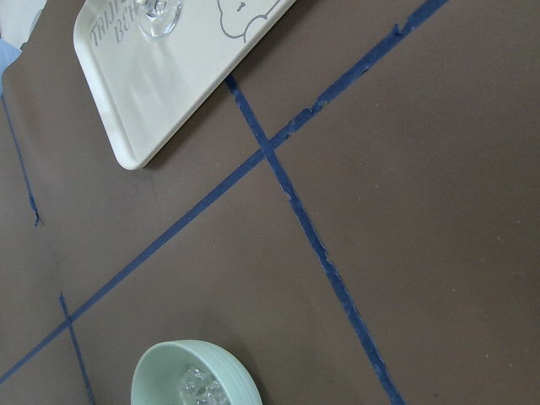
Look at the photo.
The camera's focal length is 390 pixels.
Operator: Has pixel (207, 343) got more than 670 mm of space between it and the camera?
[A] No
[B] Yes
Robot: [A] No
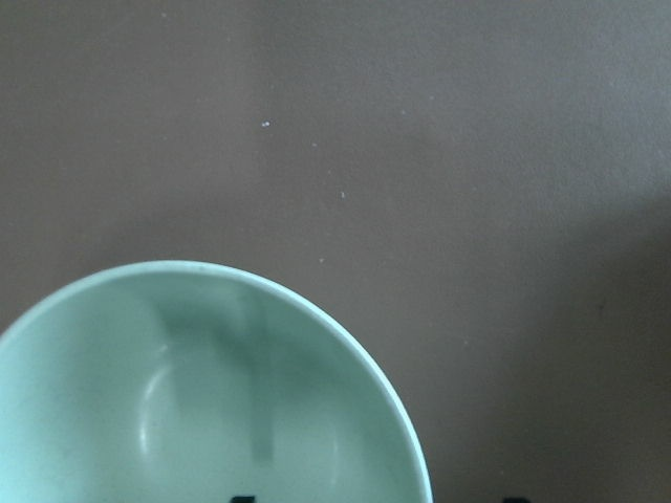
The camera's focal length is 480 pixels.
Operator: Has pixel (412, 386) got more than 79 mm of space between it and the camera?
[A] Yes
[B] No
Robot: [A] Yes
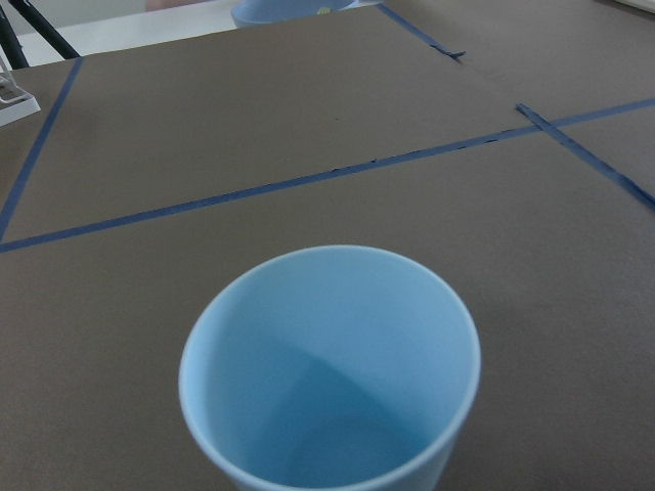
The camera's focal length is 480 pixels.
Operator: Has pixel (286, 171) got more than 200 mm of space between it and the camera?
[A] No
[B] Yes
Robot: [B] Yes
